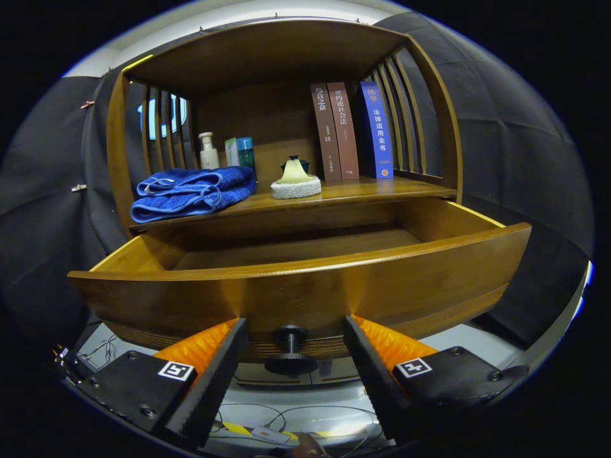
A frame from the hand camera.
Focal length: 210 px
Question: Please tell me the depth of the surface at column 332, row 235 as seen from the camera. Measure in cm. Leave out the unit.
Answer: 42.0

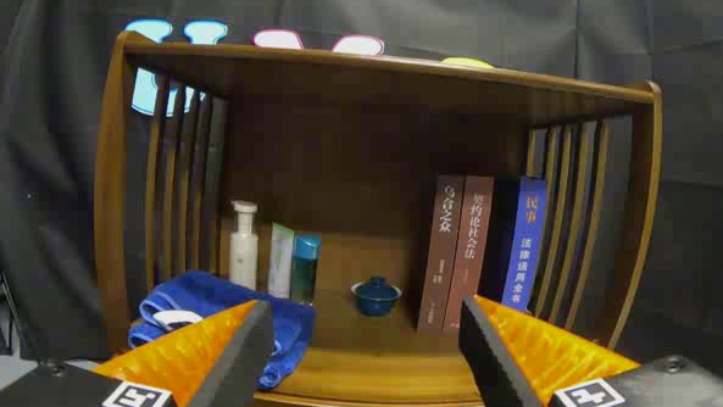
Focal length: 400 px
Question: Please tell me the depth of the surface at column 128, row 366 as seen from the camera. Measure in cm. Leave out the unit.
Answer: 9.0

